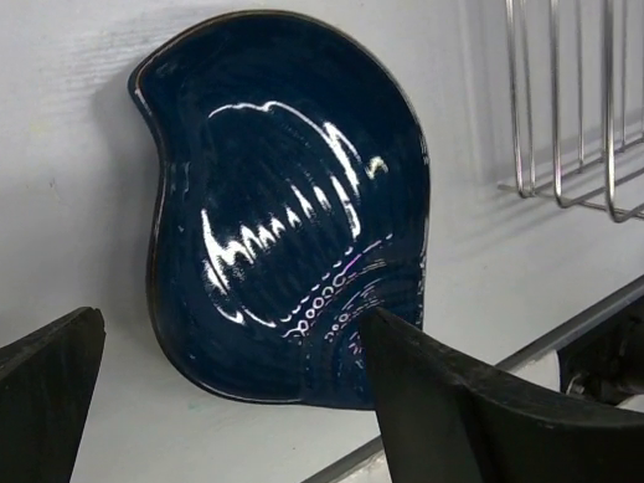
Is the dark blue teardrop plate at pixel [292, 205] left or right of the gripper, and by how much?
right 2.5 centimetres
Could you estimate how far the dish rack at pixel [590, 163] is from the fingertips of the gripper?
36.3 centimetres
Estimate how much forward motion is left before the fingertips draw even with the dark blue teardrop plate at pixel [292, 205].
7.7 centimetres
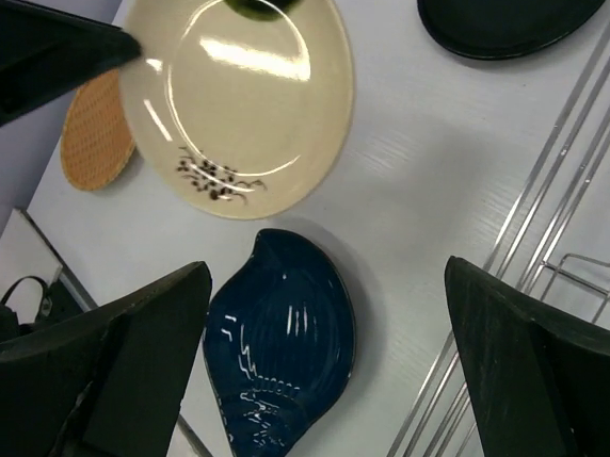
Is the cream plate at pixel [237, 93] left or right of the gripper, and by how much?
left 5.6 centimetres
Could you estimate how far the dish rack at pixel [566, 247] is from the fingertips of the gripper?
20.9 centimetres
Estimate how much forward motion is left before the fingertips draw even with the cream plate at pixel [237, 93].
13.2 centimetres
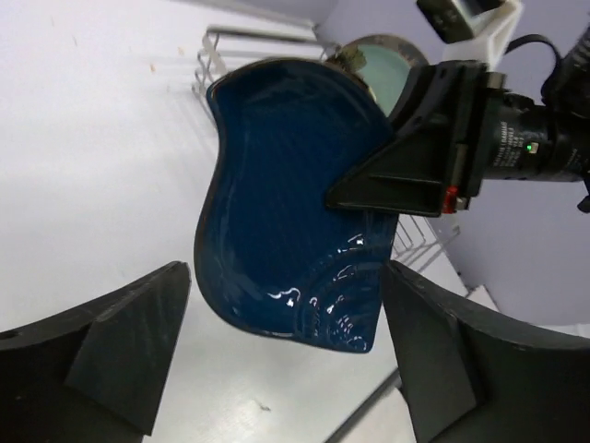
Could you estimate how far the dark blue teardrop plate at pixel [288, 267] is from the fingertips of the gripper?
8.7 centimetres
